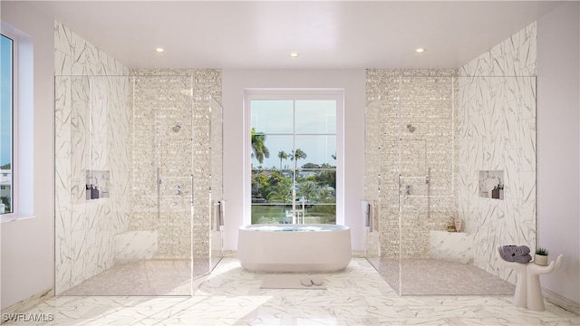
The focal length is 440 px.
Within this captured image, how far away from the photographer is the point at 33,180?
379 centimetres

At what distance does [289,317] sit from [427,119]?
2.22m

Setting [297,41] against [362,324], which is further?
[297,41]

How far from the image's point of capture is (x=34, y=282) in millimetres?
3793

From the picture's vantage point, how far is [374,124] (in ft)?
18.4

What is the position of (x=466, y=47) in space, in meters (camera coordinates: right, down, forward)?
(2.00, -1.31, 4.98)

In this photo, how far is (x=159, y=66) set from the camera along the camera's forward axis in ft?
19.4

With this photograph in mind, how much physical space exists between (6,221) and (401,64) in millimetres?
4730

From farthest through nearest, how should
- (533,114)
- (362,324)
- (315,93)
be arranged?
(315,93), (533,114), (362,324)

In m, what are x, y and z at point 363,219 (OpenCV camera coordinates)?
(0.99, 0.76, 5.88)

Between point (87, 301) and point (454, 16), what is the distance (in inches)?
167

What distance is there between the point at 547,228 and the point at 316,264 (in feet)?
7.78

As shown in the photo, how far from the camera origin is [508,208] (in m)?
4.24

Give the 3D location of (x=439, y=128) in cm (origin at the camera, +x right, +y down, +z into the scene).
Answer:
(142, -33, 418)

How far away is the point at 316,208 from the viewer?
6.24m

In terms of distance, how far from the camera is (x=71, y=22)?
4.16 metres

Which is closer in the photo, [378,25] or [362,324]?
[362,324]

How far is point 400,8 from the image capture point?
150 inches

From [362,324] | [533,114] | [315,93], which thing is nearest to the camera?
[362,324]

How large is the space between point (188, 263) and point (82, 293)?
1.04 metres

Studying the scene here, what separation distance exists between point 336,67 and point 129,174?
3.17 metres

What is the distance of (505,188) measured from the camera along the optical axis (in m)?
4.30
